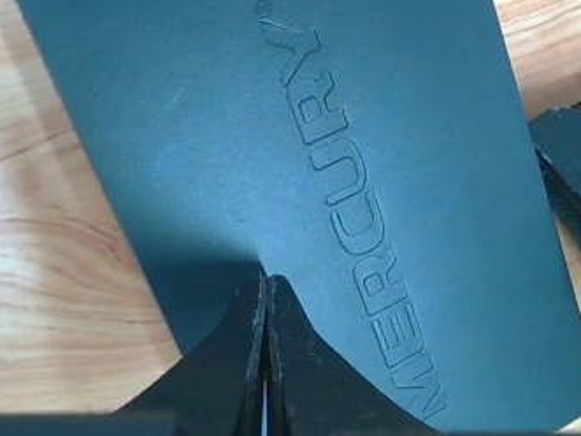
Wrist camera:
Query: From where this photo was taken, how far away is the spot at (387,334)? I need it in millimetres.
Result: 164 mm
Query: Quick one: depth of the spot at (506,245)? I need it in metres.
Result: 0.17 m
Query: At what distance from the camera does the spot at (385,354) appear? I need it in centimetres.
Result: 16 cm
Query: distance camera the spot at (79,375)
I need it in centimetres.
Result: 17 cm
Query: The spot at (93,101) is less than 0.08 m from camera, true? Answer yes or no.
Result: no
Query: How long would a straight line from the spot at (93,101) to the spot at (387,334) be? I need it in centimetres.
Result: 9 cm
